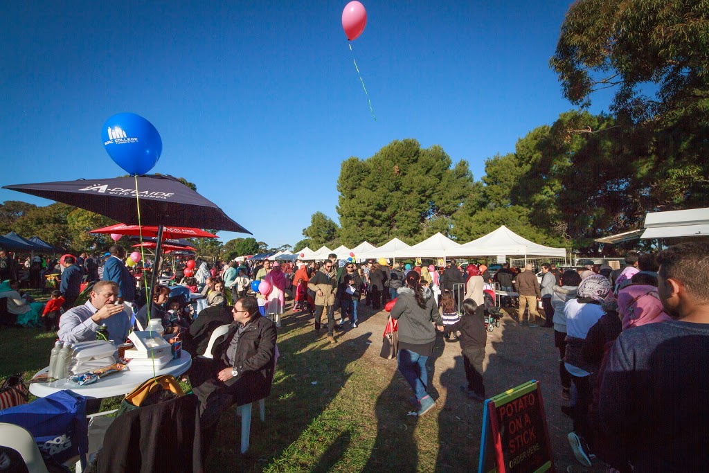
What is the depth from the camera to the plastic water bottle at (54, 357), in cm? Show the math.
Edge pixels: (59, 340), (49, 379)
True size across the line of sight ≈ 32.6 cm
Size in pixels = √((59 - 49)² + (379 - 340)²) = 40 px
Focal length ≈ 320 px
Distance = focal length · true size / size in pixels = 320 · 32.6 / 40 = 260.8 cm
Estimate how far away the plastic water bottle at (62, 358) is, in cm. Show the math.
Edge pixels: (67, 342), (59, 379)
True size across the line of sight ≈ 30.8 cm
Size in pixels = √((67 - 59)² + (379 - 342)²) = 38 px
Distance = focal length · true size / size in pixels = 320 · 30.8 / 38 = 259.4 cm
